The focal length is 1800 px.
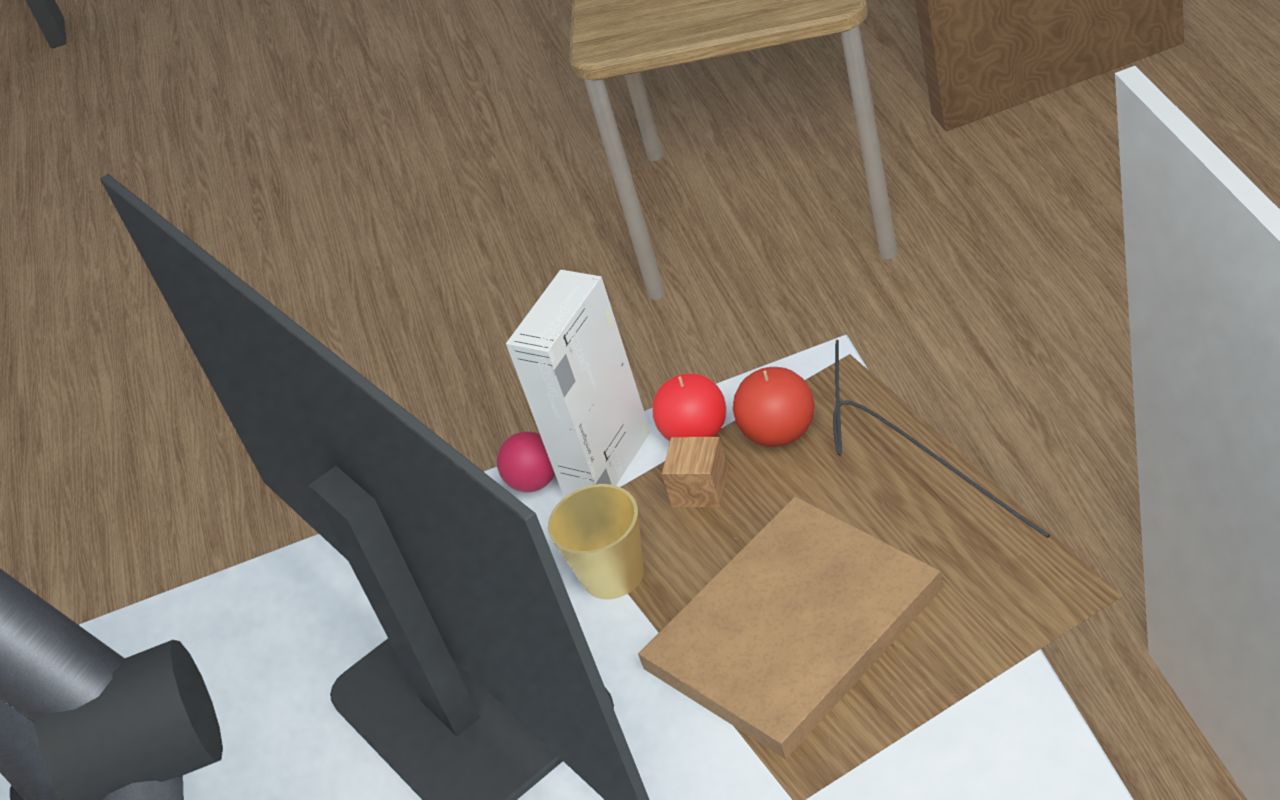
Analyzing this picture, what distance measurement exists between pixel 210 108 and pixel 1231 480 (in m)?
2.521

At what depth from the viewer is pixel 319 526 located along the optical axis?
1.558 m

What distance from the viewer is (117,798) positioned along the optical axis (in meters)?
1.106

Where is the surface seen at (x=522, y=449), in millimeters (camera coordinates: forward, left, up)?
(1646, 107, -45)

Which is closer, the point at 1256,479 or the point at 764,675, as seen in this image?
the point at 764,675

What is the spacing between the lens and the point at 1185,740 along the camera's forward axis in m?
2.131

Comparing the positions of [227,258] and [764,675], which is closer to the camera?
[764,675]

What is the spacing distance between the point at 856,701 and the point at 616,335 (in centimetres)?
39.8

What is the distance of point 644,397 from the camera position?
277.0 centimetres

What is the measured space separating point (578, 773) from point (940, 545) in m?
0.388

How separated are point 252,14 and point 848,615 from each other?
285.7 cm

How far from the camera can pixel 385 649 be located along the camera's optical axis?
157.0 cm

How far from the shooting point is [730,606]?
1.499 m

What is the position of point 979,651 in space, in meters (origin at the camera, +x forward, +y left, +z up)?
(1.437, -0.271, -0.200)

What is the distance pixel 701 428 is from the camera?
5.374 ft

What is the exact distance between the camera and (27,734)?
1.245m

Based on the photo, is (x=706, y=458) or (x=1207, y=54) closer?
(x=706, y=458)

